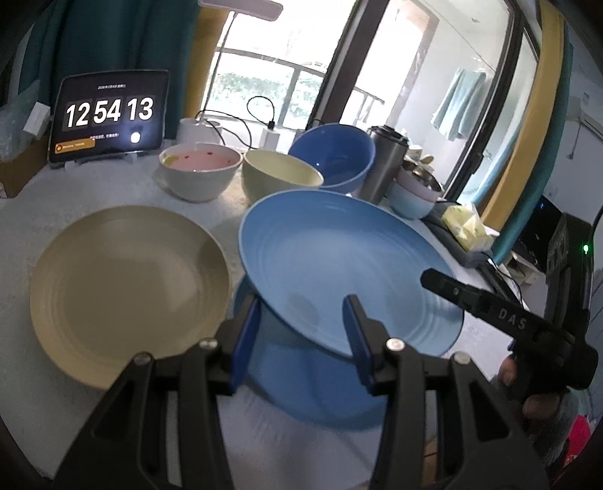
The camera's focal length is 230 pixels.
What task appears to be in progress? Picking up or stacking plates
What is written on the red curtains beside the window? The curtains beside the window are teal and yellow rather than red, and no writing is visible on them.
i need the depth for the spot at pixel (x=159, y=72)
[cm] 29.5 centimetres.
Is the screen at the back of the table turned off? No, it is displaying the time.
